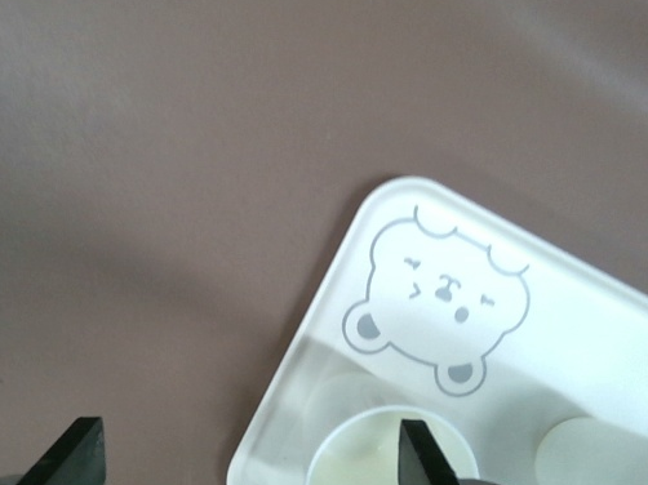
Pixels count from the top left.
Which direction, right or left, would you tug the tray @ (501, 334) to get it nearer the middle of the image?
Left
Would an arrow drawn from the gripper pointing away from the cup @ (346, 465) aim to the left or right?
Left
